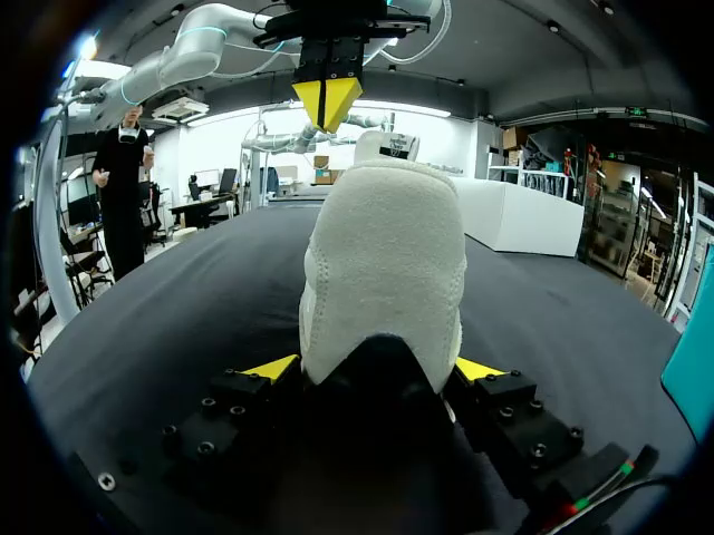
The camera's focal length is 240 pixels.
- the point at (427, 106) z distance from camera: 3.75 m
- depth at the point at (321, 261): 0.08 m
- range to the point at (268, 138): 1.49 m
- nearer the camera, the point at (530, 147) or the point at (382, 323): the point at (382, 323)
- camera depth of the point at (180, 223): 3.45 m
